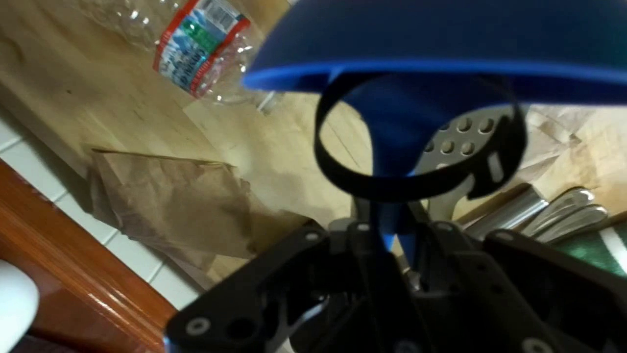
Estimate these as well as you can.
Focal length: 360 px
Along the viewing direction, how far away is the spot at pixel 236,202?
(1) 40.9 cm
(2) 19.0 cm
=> (1) 40.9 cm
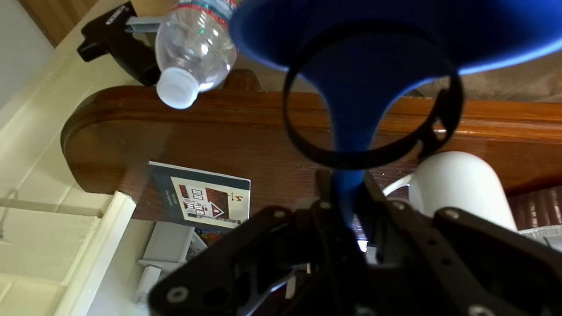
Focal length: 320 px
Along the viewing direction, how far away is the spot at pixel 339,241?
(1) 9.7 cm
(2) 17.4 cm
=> (1) 9.7 cm
